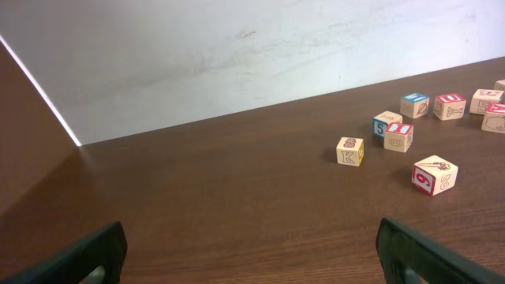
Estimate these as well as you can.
The horizontal offset in the image from the tool tip to the red-lettered block at column 450, row 102 is 30 centimeters right.
Relative to the jaws, the side-to-side position of the dog block at column 351, row 145 is 14 centimeters right.
In camera coordinates, the red-lettered block at column 450, row 102 has a depth of 39 centimeters.
